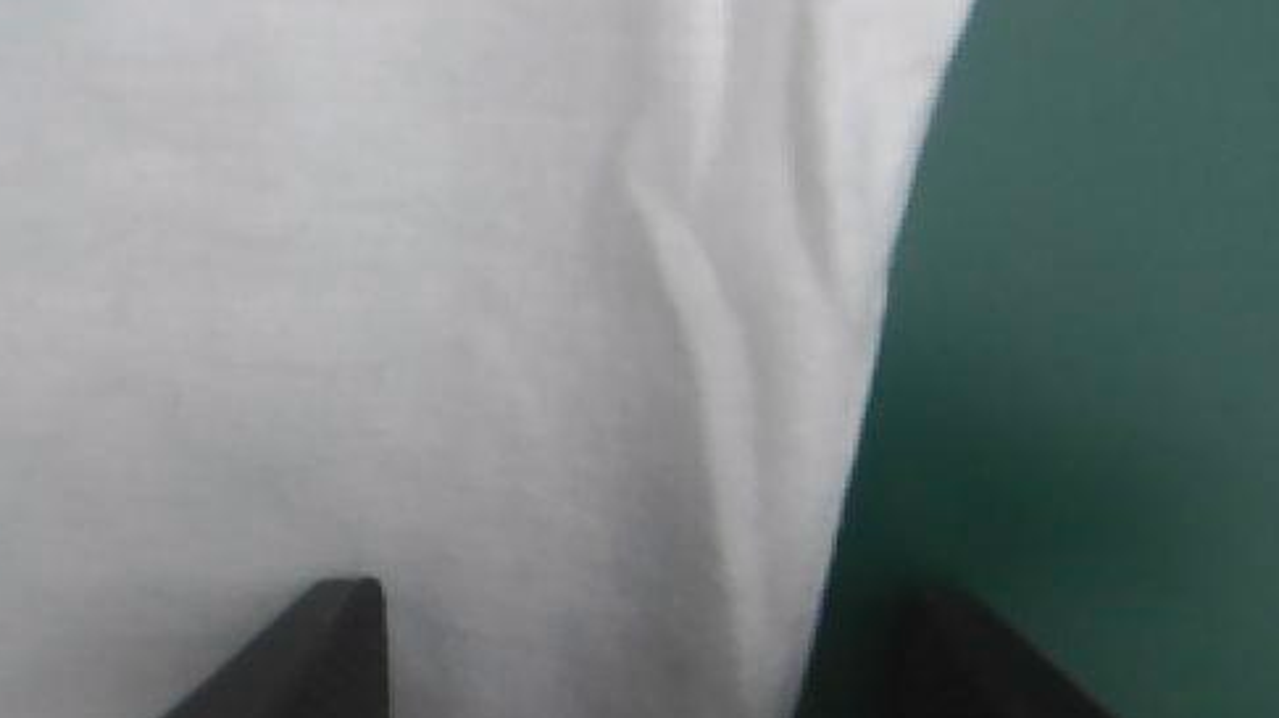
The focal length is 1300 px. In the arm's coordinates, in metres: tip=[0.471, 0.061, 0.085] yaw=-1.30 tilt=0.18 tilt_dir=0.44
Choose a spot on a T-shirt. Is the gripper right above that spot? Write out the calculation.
T-shirt: pixel (330, 172)
Spot straight below the gripper: (642, 675)
Error right in the image ~ -0.030 m
Error up in the image ~ 0.047 m
Image right, in the arm's axes = (cos(yaw), sin(yaw)) = (cos(-1.30), sin(-1.30)) = (0.267, -0.964)
Image up, in the arm's axes = (-sin(yaw), cos(yaw)) = (0.964, 0.267)
Move = error right * image right + error up * image up = -0.030 * (0.267, -0.964) + 0.047 * (0.964, 0.267) = (0.037, 0.041) m
New position = tip + move = (0.471, 0.061) + (0.037, 0.041) = (0.508, 0.102) m
Distance to move = sqrt(0.037**2 + 0.041**2) = 0.055 m
Lined up (within 0.02 m)? 0.055 >= 0.02, so no
